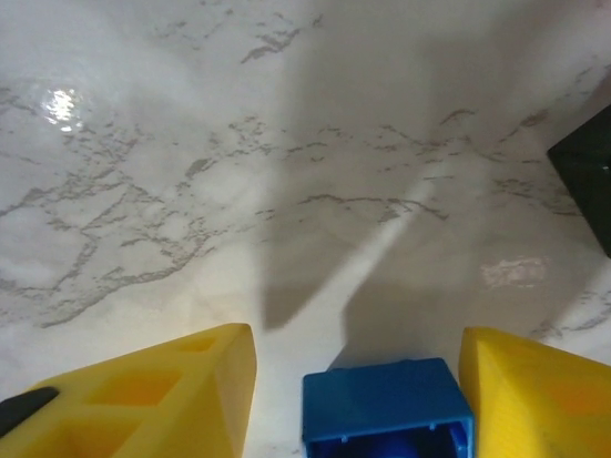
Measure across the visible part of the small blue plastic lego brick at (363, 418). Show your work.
Real span ~ 3.1 cm
Edges: (303, 418), (472, 418)
Span in pixels = 472 - 303 = 169 px
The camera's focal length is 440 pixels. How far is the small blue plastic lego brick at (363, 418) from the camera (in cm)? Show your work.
Depth = focal length * real span / span in pixels = 440 * 3.1 / 169 = 8.1 cm
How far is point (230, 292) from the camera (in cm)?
9.3
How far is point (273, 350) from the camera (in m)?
0.10
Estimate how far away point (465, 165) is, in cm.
9.2
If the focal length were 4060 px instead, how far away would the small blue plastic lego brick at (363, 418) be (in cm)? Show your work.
Depth = focal length * real span / span in pixels = 4060 * 3.1 / 169 = 74.5 cm
